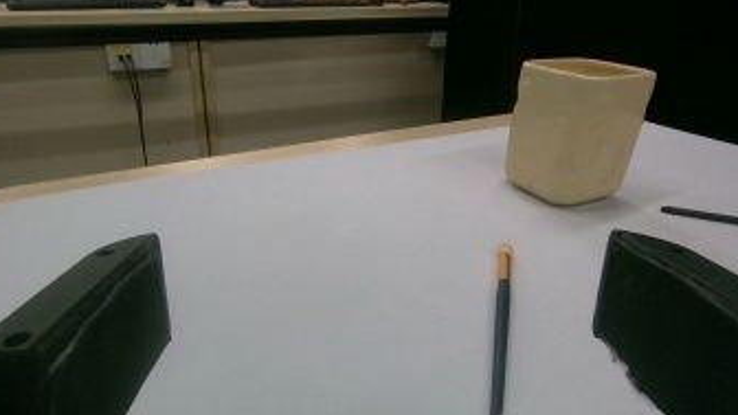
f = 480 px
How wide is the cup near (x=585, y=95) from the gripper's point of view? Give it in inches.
3.9
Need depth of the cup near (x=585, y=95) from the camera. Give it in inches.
14.3
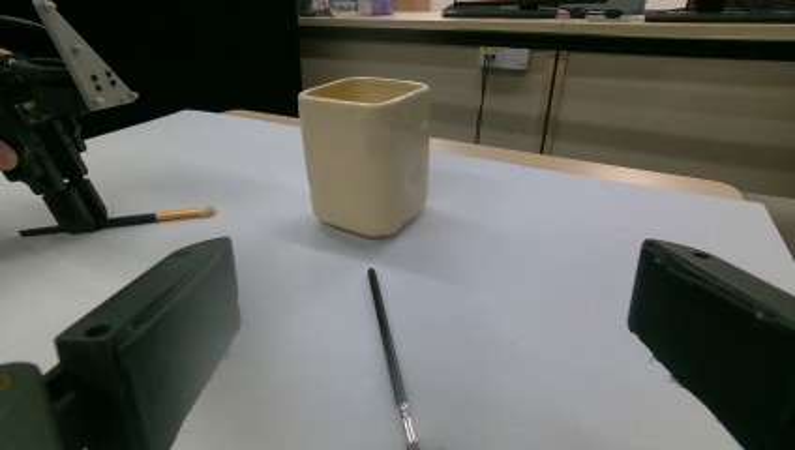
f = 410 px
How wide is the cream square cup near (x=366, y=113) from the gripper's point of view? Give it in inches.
3.8
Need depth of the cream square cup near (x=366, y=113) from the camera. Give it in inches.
10.7
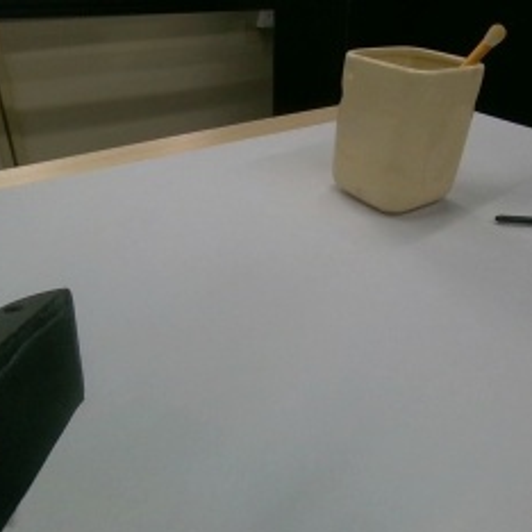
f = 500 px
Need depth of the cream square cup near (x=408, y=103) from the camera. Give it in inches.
13.4
